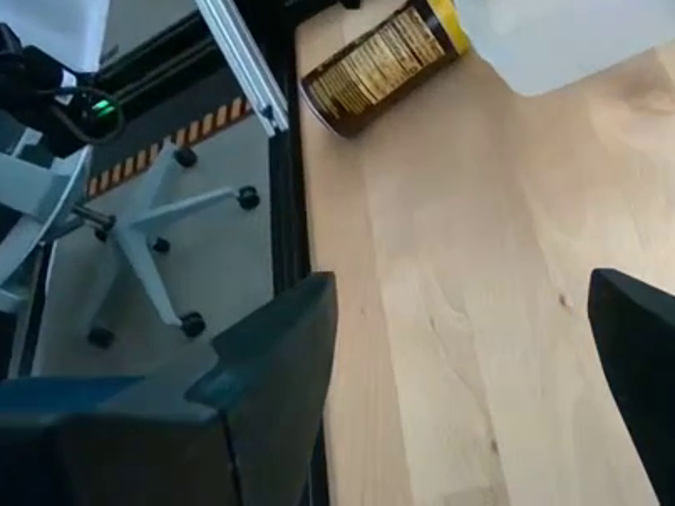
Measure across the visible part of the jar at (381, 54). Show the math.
Physical span ≈ 4.7 cm
Edge pixels: (365, 33), (411, 93)
Span in pixels = sqrt((411 - 365)^2 + (93 - 33)^2) = 76 px
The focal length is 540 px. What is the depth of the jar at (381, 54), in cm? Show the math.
Distance from the camera = focal length * physical span / span in pixels = 540 * 4.7 / 76 = 33.4 cm
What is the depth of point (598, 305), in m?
0.10
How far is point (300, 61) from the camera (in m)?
0.44
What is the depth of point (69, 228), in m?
1.80
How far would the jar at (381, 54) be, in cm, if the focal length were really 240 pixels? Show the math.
Distance from the camera = focal length * physical span / span in pixels = 240 * 4.7 / 76 = 14.8 cm
